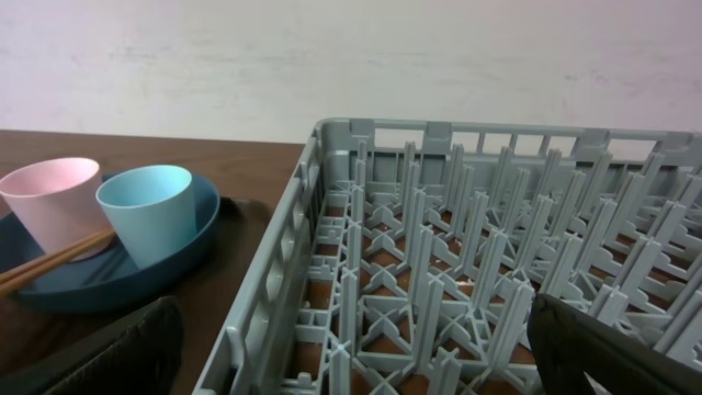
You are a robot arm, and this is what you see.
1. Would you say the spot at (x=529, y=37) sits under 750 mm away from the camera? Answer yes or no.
yes
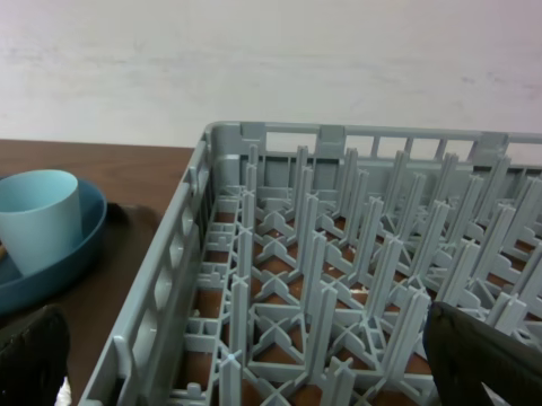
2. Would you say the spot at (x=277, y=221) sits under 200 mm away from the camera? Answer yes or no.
no
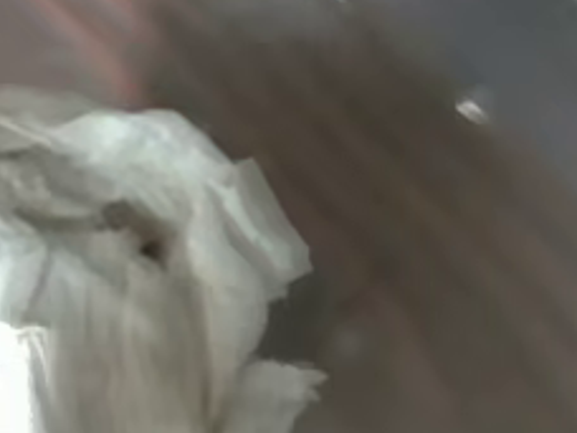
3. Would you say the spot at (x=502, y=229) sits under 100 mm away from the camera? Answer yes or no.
no
